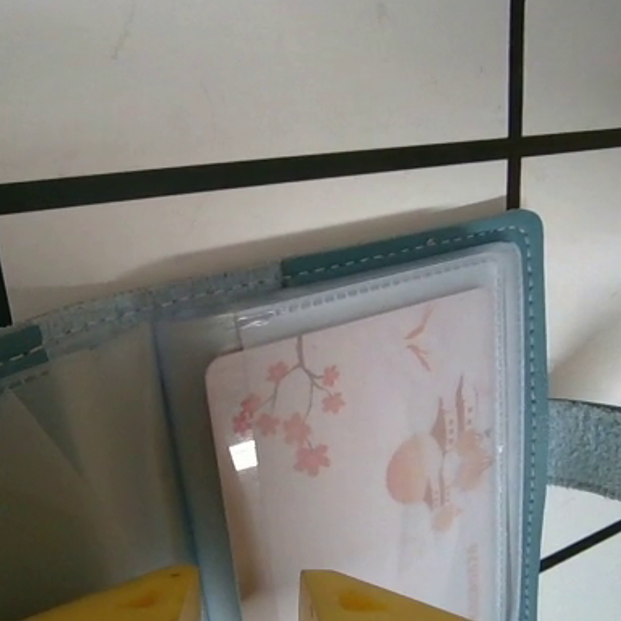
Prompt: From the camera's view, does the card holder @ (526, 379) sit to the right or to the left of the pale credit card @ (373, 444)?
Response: Right

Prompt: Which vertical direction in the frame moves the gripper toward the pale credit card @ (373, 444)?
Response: Up

